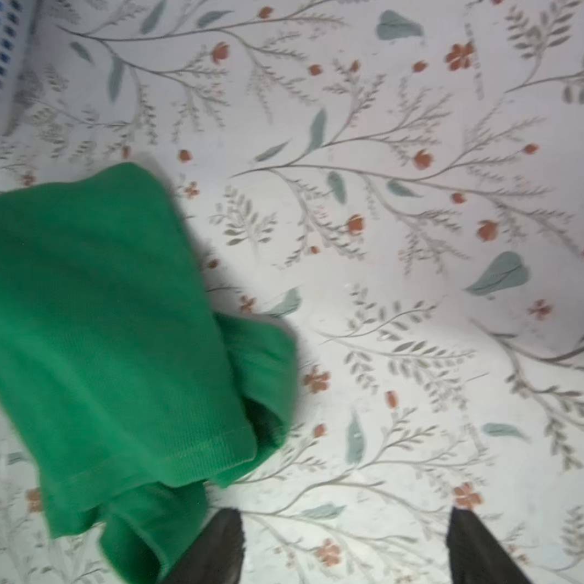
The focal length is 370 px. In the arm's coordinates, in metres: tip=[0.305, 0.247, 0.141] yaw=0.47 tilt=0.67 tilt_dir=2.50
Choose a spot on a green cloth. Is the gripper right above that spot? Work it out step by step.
Green cloth: pixel (142, 388)
Going straight down, the gripper lands at: (413, 441)
Gap right in the picture ≈ -0.133 m
Gap up in the picture ≈ 0.029 m
Picture right, in the arm's axes = (cos(yaw), sin(yaw)) = (cos(0.47), sin(0.47)) = (0.892, 0.453)
Picture up, in the arm's axes = (-sin(yaw), cos(yaw)) = (-0.453, 0.892)
Move = gap right × picture right + gap up × picture up = -0.133 × (0.892, 0.453) + 0.029 × (-0.453, 0.892) = (-0.132, -0.034) m
Target = tip + move = (0.305, 0.247) + (-0.132, -0.034) = (0.173, 0.213) m
Distance to move = √((-0.132)² + (-0.034)²) = 0.136 m
Lined up (within 0.02 m)? 0.136 ≥ 0.02, so no
